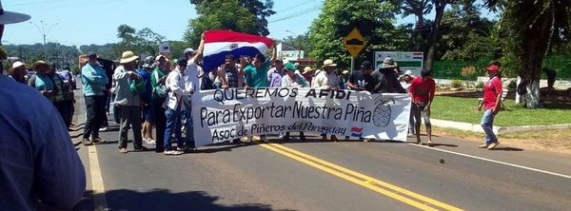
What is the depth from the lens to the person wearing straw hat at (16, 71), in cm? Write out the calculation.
Edge pixels: (18, 61), (18, 82)
Physical size parallel to the image plane ≈ 30.5 cm
Size in the image = 82 - 61 = 21 px
Focal length ≈ 560 px
Depth = focal length · physical size / size in the image = 560 · 30.5 / 21 = 813.3 cm
